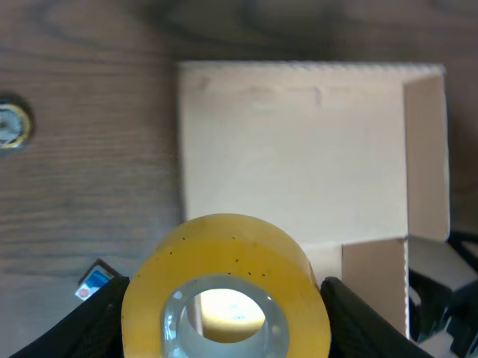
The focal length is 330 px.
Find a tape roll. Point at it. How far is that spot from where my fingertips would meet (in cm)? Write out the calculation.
Where the fingertips would meet: at (219, 295), depth ≈ 9.5 cm
Tape roll: at (227, 251), depth ≈ 7.7 cm
Ahead = object depth - fingertip depth = 7.7 - 9.5 = -1.8 cm
Right of the fingertips ≈ 0.2 cm
Down from the fingertips ≈ -1.7 cm
Straight-line distance = √(ahead² + right² + down²) = √((-1.8)² + 0.2² + (-1.7)²) = 2.5 cm
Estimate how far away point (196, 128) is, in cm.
23.6
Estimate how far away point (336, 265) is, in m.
0.381
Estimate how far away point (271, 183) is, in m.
0.255
